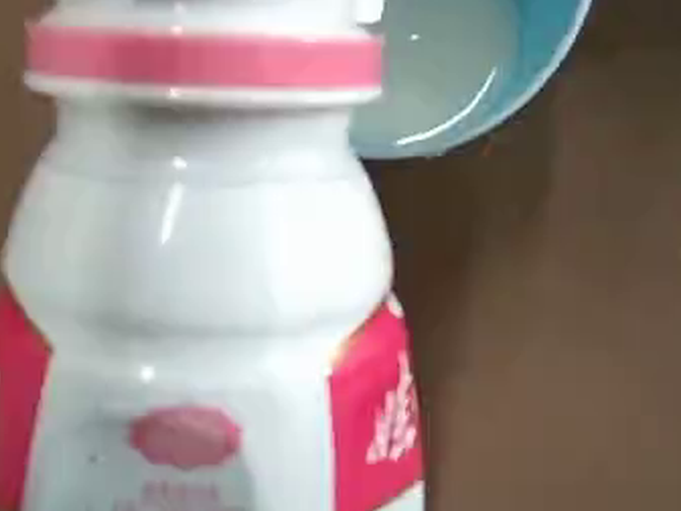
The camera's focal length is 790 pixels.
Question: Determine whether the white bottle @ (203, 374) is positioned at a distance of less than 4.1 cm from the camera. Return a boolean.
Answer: False

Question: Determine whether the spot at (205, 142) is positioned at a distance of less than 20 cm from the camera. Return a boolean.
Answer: True

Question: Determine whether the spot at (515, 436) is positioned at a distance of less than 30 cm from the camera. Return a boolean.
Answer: True

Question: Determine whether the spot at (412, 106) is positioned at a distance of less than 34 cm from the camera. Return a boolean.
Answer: True

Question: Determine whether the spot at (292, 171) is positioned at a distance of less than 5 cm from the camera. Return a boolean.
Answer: False

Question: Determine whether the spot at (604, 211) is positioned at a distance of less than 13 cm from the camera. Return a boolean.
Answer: False

